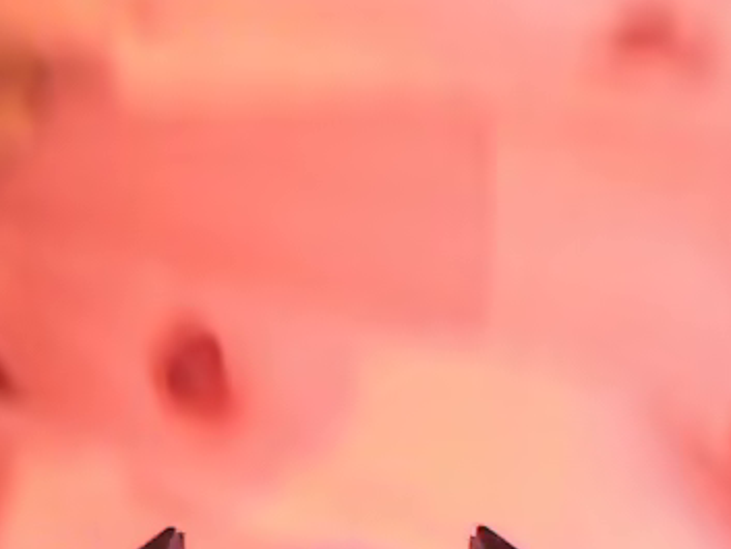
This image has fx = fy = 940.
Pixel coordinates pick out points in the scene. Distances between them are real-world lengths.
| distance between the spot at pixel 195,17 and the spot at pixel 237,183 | 3.1 inches |
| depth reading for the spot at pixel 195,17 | 11.9 inches |
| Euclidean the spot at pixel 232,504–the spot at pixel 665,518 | 3.3 inches |
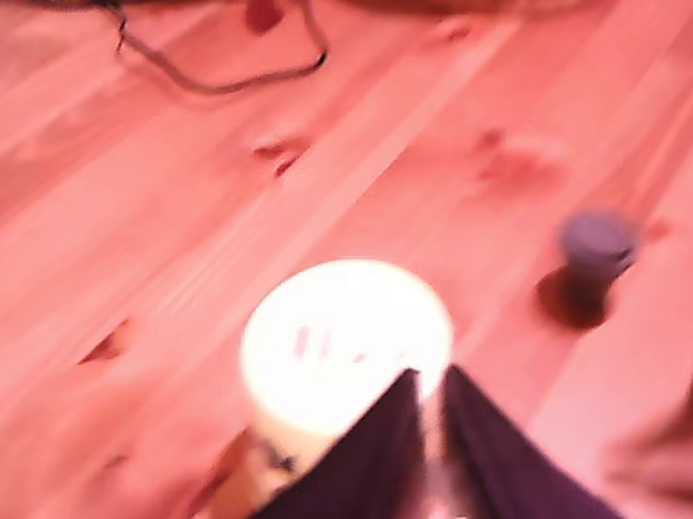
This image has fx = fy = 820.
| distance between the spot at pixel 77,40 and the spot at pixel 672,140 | 15.5 inches |
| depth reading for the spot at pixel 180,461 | 14.1 inches |
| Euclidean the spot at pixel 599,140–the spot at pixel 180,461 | 11.7 inches |
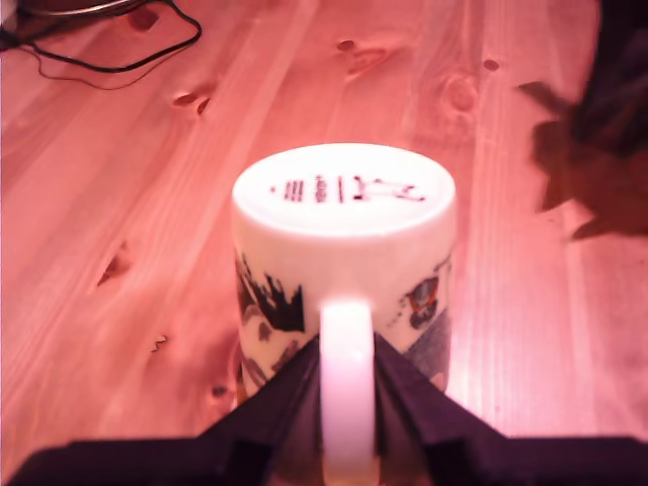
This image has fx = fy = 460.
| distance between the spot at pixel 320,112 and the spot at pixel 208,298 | 6.2 inches |
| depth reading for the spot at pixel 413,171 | 5.3 inches |
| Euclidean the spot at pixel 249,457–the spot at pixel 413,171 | 3.7 inches |
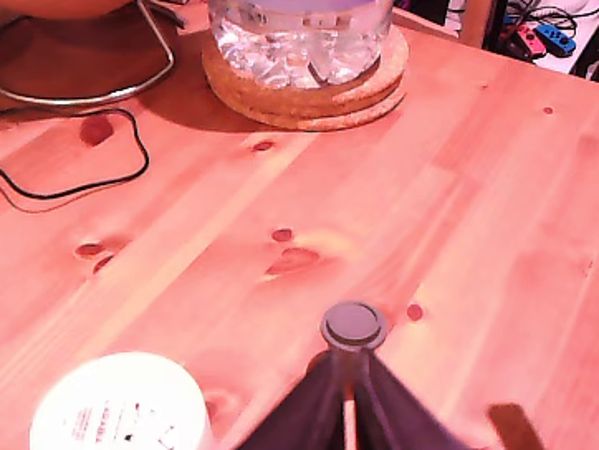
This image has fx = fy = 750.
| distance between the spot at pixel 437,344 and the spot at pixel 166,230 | 8.2 inches |
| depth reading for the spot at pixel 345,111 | 24.9 inches |
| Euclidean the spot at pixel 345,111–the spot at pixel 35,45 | 12.3 inches |
